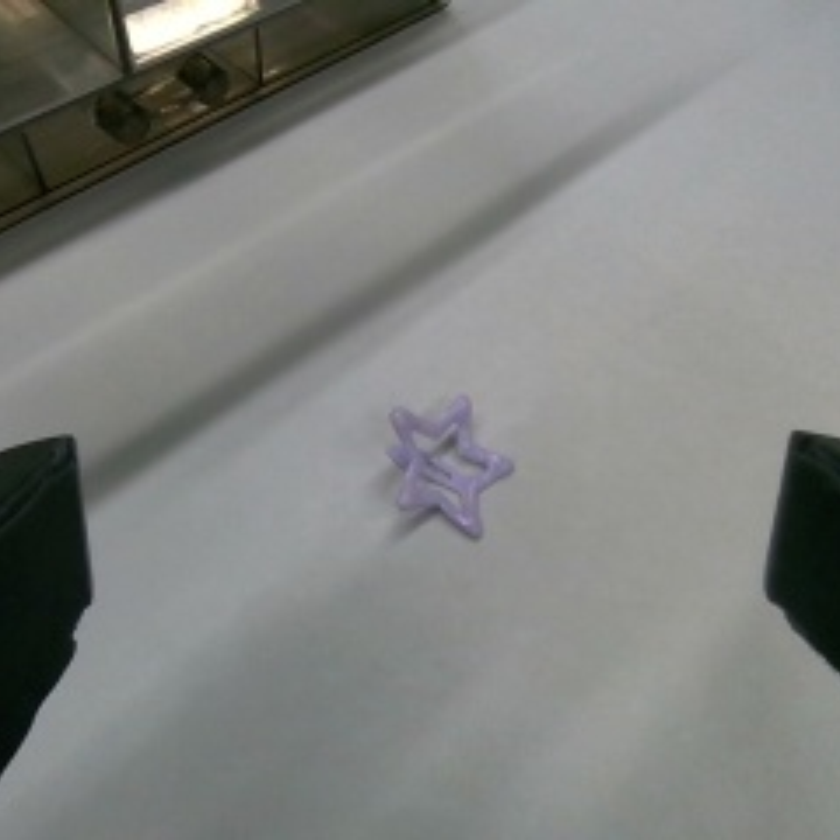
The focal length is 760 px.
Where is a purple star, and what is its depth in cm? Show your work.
Location: (442, 488)
Edge pixels: (444, 417), (462, 531)
Size in pixels = sqrt((462 - 444)**2 + (531 - 417)**2) = 115 px
Actual size ~ 2.5 cm
Distance from the camera = focal length * actual size / size in pixels = 760 * 2.5 / 115 = 16.5 cm
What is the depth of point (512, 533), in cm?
15.2
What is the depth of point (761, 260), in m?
0.196
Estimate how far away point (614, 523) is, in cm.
15.4
